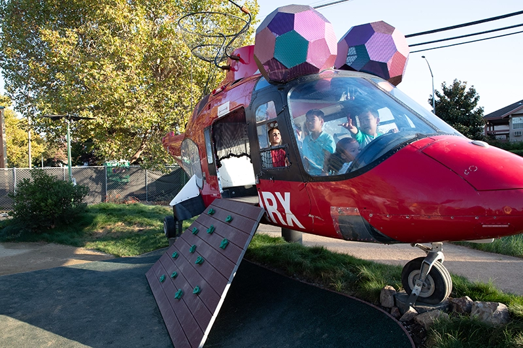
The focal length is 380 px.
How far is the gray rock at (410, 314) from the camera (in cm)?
366.2
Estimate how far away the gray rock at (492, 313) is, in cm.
330.1
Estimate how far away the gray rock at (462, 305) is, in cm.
362.3
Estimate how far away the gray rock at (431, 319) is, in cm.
344.2
